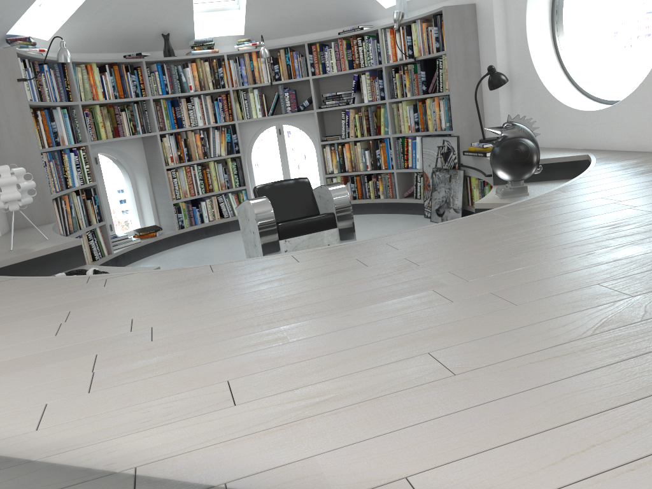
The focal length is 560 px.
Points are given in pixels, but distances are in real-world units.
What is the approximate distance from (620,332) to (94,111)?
535 cm

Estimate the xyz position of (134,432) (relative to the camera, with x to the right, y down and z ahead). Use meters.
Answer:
(-0.40, 0.43, 1.19)

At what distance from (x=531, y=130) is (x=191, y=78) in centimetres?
396

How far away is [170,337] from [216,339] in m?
0.17

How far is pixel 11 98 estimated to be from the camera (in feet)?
14.2

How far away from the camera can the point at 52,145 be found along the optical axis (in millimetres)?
4901

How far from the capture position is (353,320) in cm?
163

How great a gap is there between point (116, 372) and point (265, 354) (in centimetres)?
40

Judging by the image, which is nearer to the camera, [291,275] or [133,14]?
[291,275]

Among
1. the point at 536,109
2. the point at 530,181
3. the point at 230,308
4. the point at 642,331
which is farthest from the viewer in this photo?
the point at 536,109

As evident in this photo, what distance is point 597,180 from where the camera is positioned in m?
3.17

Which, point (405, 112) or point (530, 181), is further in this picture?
point (405, 112)

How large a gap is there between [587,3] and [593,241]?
3213 cm

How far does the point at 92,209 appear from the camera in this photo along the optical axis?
5.39m

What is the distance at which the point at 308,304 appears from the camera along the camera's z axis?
1.82 m

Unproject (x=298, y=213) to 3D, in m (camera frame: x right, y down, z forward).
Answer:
(-0.24, -0.12, 4.97)

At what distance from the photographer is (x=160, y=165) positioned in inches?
245

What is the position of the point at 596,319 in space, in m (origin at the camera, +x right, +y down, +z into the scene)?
(0.68, 0.23, 1.42)

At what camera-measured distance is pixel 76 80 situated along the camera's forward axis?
532 cm

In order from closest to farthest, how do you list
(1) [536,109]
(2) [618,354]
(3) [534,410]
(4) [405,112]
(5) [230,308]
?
1. (3) [534,410]
2. (2) [618,354]
3. (5) [230,308]
4. (1) [536,109]
5. (4) [405,112]

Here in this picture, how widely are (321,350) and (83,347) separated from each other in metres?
0.77

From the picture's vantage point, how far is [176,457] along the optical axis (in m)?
1.08

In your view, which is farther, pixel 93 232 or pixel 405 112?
pixel 405 112
